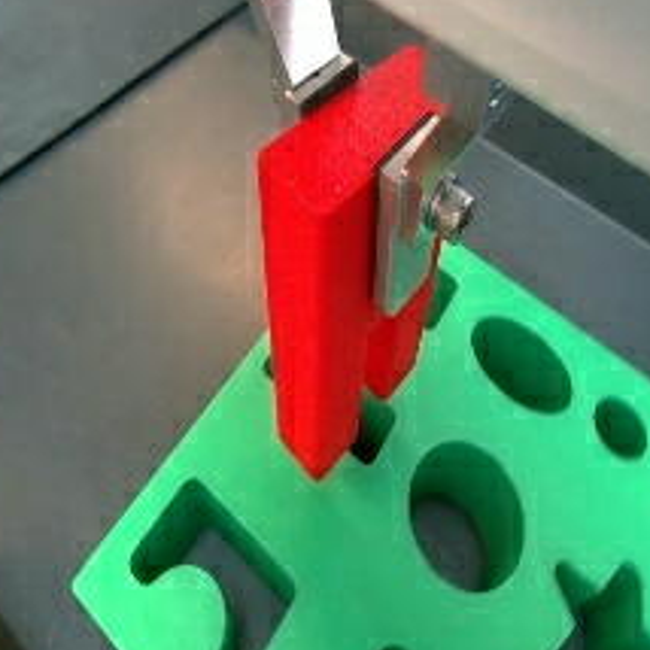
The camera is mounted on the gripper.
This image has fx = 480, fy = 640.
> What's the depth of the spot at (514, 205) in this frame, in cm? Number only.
37.7
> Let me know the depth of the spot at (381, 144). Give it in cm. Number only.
12.1
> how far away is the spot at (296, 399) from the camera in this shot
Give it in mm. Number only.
165
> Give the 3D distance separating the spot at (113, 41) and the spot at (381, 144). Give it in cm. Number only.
37.3
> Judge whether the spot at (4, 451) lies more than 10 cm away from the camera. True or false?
true
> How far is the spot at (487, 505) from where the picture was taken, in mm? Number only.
240
